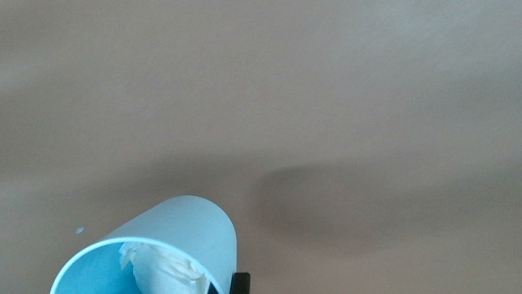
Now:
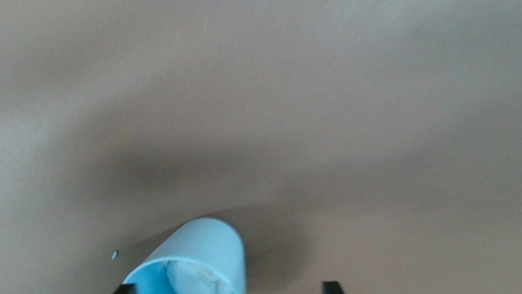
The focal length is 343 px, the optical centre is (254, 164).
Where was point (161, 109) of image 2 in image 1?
[135, 101]
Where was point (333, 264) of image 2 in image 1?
[271, 259]
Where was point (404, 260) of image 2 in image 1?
[335, 264]
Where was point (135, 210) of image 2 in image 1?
[103, 187]
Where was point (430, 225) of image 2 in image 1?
[361, 235]
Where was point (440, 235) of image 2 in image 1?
[369, 245]
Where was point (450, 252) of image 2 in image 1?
[377, 263]
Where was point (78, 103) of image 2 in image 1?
[65, 87]
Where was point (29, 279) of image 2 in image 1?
[4, 237]
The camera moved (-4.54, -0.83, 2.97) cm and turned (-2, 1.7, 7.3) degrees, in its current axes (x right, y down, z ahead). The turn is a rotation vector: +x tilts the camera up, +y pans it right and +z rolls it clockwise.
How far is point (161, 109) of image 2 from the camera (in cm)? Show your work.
In image 1: (135, 101)
Lens distortion: small
With the camera's turn undone = (135, 101) rotated by (2, -1.7, -7.3) degrees = (115, 104)
Parallax in x = 115 - 161 = -46 px
Pixels from centre = 115 - 254 = -139 px
Depth = (focal length * move right - pixels from centre * move ahead) / parallax = (343 * (-4.54) - (-139) * 2.97) / (-46) = (-1557.22 - (-412.83)) / (-46) = -1144.39 / (-46) = 24.9 cm
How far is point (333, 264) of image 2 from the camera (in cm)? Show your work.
In image 1: (271, 259)
Lens distortion: small
With the camera's turn undone = (271, 259) rotated by (2, -1.7, -7.3) degrees = (272, 244)
Parallax in x = 272 - 333 = -61 px
Pixels from centre = 272 - 254 = 18 px
Depth = (focal length * move right - pixels from centre * move ahead) / parallax = (343 * (-4.54) - 18 * 2.97) / (-61) = (-1557.22 - 53.46) / (-61) = -1610.68 / (-61) = 26.4 cm
